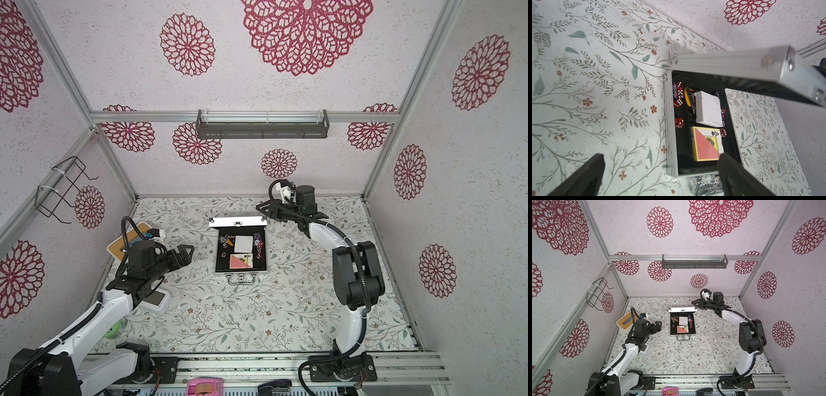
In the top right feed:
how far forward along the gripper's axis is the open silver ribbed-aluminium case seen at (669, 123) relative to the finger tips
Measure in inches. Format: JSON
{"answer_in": 5.6}
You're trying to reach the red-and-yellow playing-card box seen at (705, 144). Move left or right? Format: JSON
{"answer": "right"}
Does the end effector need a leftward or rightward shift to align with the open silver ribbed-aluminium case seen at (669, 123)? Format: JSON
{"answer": "right"}
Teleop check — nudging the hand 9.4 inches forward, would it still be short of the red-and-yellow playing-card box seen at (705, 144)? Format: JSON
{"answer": false}
